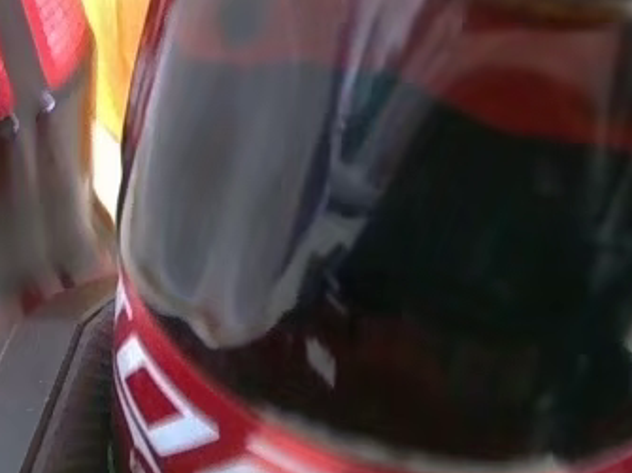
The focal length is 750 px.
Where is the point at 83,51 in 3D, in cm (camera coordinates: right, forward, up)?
(-4.3, 13.5, 3.4)

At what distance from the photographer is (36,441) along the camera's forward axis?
0.203 feet

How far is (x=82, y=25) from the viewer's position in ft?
0.44

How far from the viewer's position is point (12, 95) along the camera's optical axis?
12.1 centimetres

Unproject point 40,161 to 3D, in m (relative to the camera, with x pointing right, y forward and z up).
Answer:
(-0.051, 0.135, 0.014)

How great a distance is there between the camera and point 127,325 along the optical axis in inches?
2.52

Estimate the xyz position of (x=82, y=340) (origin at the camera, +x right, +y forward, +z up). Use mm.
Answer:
(-23, 72, -10)

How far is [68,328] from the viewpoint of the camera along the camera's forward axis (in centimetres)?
7.3

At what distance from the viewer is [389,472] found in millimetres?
56

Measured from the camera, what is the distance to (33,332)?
0.238 feet

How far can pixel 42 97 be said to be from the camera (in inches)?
4.97

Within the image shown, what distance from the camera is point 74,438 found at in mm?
66
